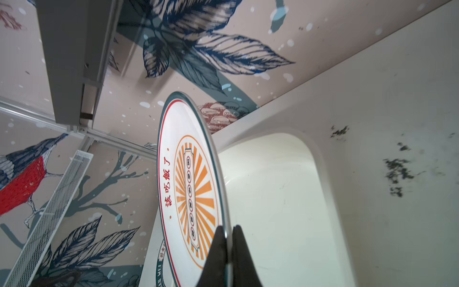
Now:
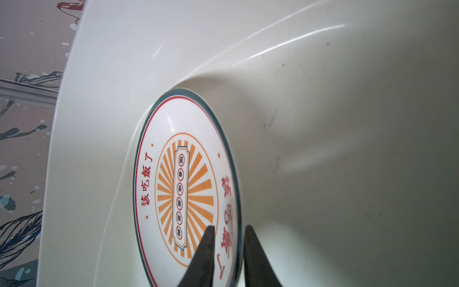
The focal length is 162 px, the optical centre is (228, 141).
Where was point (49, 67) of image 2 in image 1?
hidden
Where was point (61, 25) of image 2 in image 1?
hidden
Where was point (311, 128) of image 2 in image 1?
[294, 190]
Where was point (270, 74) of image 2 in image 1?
[282, 171]
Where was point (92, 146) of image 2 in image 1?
hidden
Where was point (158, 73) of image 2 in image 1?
[240, 162]
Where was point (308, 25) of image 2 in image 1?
[293, 160]
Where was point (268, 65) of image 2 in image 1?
[282, 168]
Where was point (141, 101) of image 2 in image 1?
[228, 170]
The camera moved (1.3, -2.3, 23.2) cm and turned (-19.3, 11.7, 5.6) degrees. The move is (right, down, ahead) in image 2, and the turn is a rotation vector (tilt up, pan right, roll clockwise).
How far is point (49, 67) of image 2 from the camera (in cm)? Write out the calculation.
In image 1: hidden, so can't triangulate
Depth ≈ 41.2 cm
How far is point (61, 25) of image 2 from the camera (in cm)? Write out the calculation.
In image 1: hidden, so can't triangulate
Depth ≈ 30.4 cm
